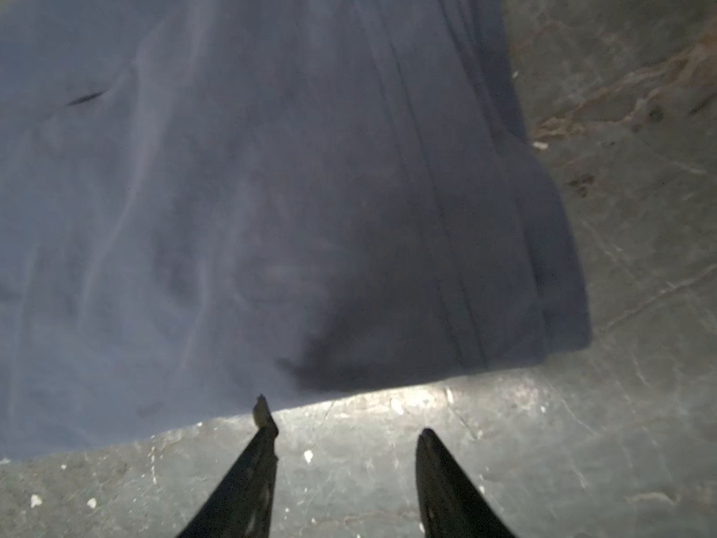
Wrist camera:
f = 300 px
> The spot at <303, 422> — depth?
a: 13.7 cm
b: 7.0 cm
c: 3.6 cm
a
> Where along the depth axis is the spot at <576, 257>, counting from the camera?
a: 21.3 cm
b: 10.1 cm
b
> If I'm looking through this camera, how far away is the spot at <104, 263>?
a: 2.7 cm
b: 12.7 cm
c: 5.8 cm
b
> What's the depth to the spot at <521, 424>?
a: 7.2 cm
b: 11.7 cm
b
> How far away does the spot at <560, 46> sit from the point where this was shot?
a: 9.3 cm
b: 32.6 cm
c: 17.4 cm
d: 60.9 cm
a
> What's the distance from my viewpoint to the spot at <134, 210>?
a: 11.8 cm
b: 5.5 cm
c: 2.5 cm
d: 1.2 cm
a
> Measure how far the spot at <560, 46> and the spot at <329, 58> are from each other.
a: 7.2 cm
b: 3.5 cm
a
